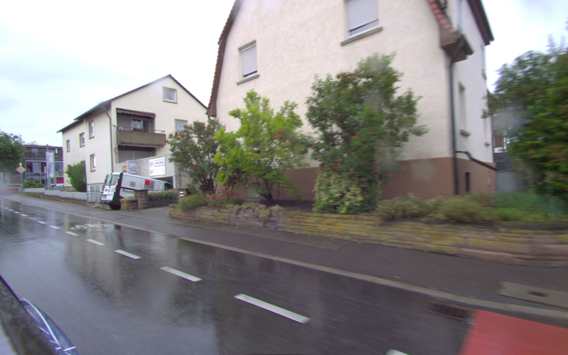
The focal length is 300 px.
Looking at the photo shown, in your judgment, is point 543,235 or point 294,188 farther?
point 294,188

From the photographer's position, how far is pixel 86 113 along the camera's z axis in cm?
2418

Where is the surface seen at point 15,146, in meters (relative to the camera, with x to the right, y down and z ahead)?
(-42.65, -4.72, 47.60)

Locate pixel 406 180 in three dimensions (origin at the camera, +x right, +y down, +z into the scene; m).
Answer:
(3.32, 0.10, 7.71)

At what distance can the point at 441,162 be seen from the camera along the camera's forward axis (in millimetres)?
7168

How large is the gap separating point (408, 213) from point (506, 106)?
3.49 metres

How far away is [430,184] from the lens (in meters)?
7.34

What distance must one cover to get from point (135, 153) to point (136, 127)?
236 cm

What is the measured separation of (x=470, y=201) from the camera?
5.06 m

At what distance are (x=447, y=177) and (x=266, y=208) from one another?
4.51 meters

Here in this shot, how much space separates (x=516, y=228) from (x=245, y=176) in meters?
7.30

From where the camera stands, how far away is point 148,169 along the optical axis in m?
18.5

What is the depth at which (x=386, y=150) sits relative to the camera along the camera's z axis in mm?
5983

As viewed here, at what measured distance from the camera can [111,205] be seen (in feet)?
53.6

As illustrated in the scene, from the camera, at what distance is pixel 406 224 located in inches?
215

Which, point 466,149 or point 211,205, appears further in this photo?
point 211,205

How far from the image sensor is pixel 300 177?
1000 centimetres

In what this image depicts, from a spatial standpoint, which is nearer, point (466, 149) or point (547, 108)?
point (547, 108)

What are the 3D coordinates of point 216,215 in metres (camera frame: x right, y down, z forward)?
(-1.99, 1.18, 9.30)

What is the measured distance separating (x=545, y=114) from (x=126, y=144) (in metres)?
23.9

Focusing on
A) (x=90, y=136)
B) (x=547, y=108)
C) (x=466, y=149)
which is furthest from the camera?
(x=90, y=136)

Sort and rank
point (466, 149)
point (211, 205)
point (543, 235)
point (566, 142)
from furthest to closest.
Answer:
point (211, 205) → point (466, 149) → point (566, 142) → point (543, 235)

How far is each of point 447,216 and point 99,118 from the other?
26.5 m
